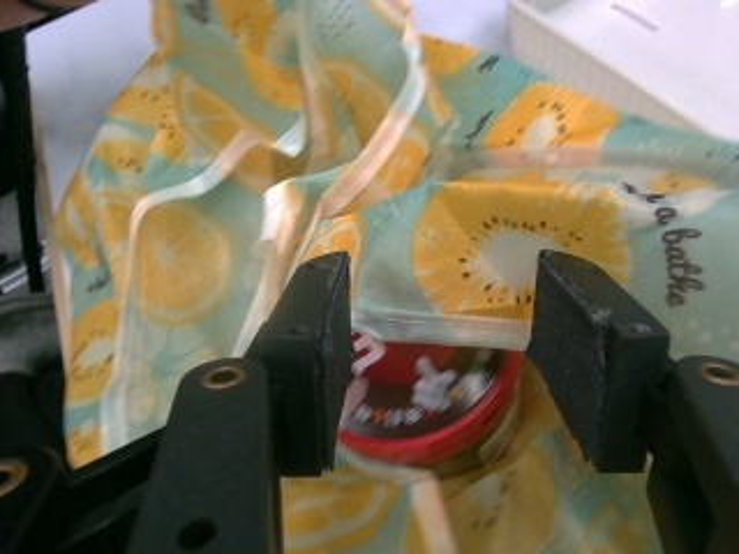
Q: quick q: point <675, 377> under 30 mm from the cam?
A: No
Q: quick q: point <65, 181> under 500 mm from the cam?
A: Yes
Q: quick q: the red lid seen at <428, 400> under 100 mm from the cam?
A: No
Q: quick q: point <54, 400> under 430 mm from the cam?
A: Yes
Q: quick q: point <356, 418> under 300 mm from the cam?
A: Yes
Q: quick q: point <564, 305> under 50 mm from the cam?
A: No
